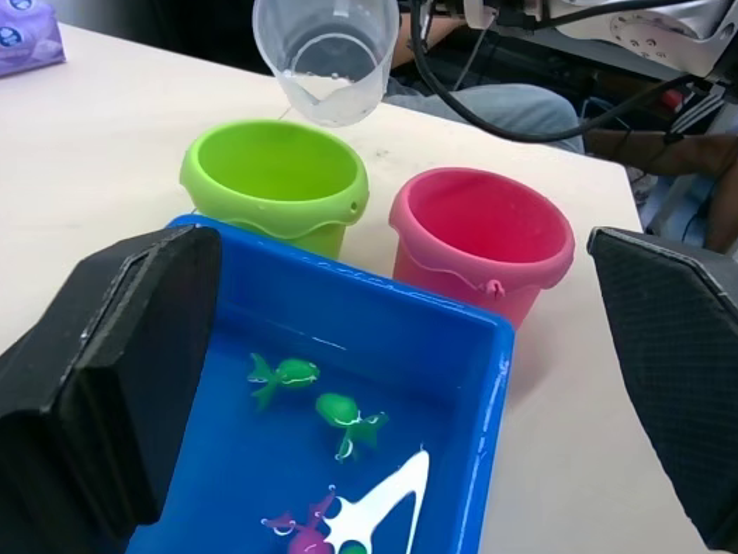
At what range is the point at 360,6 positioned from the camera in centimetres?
35.7

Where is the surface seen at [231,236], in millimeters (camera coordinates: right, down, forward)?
(-72, -21, 290)

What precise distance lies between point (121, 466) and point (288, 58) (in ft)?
1.23

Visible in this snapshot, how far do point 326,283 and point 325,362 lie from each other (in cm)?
5.3

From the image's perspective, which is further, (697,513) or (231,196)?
(231,196)

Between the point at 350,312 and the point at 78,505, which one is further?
the point at 350,312

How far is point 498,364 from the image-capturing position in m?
0.25

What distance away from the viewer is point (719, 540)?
6.7cm

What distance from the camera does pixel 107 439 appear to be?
0.06 meters

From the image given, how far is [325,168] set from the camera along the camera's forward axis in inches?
14.44

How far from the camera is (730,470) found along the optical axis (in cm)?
6.5

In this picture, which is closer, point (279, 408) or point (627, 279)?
point (627, 279)

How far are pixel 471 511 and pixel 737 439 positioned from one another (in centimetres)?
15.4

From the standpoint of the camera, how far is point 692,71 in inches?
12.45

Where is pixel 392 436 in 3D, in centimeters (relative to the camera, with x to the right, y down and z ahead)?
(1.2, 8.3, 28.9)

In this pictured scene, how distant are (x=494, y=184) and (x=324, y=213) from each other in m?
0.12

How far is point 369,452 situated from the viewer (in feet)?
0.92
